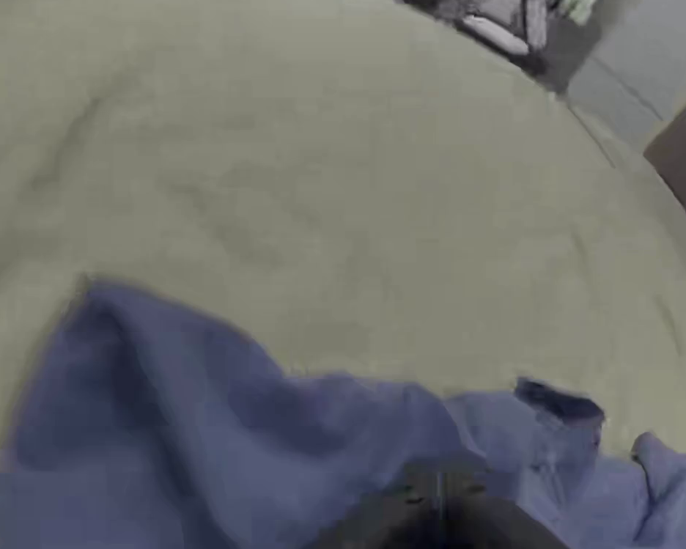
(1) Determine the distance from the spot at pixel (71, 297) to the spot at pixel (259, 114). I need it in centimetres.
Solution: They're about 18.3 centimetres apart.
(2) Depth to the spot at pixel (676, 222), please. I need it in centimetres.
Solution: Approximately 68.1 centimetres.
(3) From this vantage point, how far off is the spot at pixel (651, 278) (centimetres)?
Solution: Maybe 41.3 centimetres.
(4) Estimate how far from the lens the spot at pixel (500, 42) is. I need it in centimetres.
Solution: 236.5 centimetres.
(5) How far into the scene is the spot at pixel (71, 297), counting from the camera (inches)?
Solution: About 5.8 inches.
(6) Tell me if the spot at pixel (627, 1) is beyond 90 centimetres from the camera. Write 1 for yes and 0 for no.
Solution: 1
